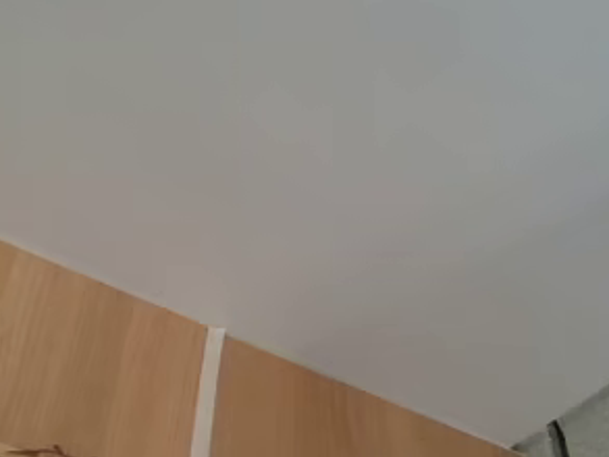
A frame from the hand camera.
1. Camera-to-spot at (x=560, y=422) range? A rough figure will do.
Somewhere near 0.62 metres.
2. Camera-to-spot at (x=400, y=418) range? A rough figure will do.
Somewhere near 0.60 metres.
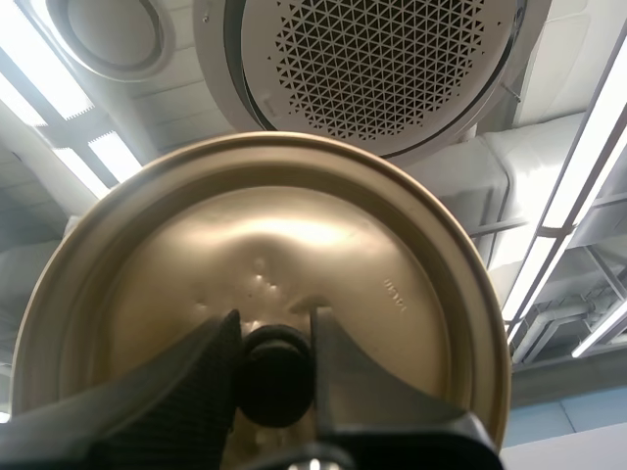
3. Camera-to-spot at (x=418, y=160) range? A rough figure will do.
Somewhere near 1.39 metres.
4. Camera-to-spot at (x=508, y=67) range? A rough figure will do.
Somewhere near 1.15 metres.
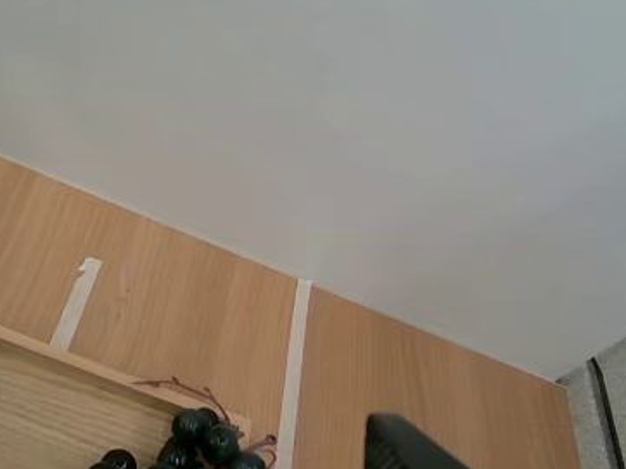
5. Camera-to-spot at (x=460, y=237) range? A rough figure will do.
Somewhere near 0.52 metres.
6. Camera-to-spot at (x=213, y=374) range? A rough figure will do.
Somewhere near 0.46 metres.
